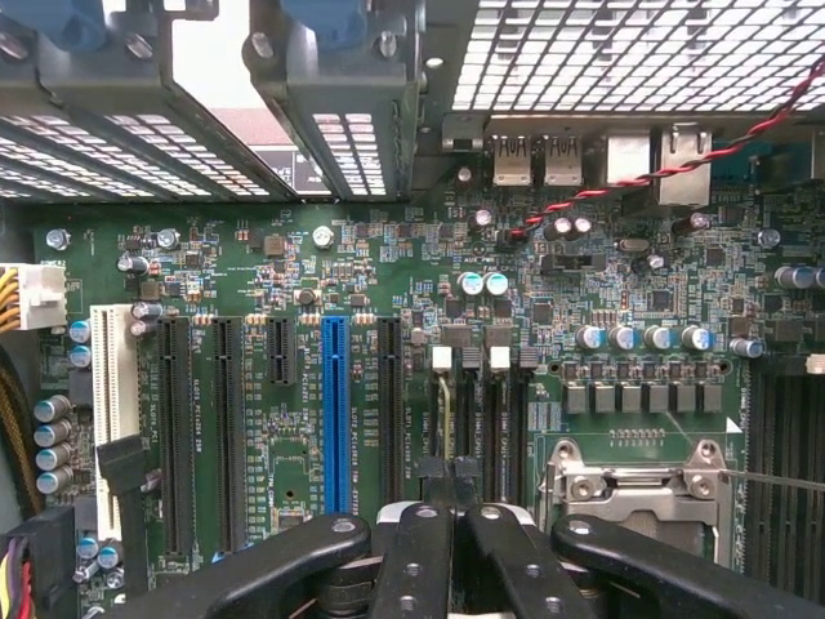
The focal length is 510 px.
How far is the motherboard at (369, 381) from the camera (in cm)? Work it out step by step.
Real span ~ 28.0 cm
Edge pixels: (43, 391), (749, 370)
Apparent span = sqrt((749 - 43)**2 + (391 - 370)**2) = 706 px
Depth = focal length * real span / apparent span = 510 * 28.0 / 706 = 20.2 cm
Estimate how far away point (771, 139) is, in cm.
18.0
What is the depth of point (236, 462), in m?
0.197
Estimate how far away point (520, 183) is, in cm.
18.0
